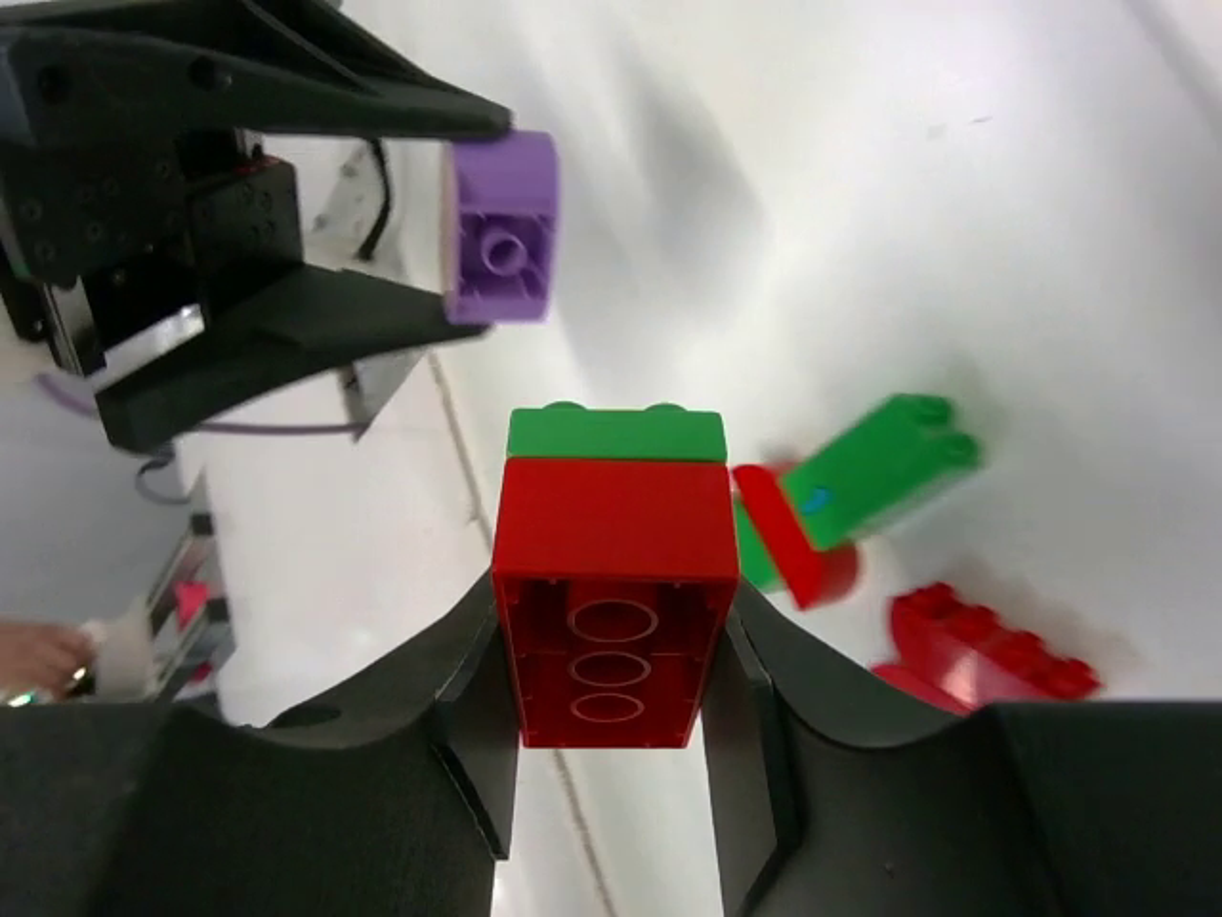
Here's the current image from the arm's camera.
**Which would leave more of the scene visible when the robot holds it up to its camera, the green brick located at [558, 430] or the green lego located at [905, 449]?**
the green brick

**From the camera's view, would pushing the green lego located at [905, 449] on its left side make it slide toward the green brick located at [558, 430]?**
no

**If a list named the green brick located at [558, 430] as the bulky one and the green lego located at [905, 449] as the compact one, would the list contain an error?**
yes

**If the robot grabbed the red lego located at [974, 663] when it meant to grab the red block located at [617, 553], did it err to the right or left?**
right

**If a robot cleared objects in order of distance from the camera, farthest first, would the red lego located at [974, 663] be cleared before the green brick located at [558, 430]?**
yes

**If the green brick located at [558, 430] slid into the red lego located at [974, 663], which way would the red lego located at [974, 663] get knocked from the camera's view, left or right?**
right

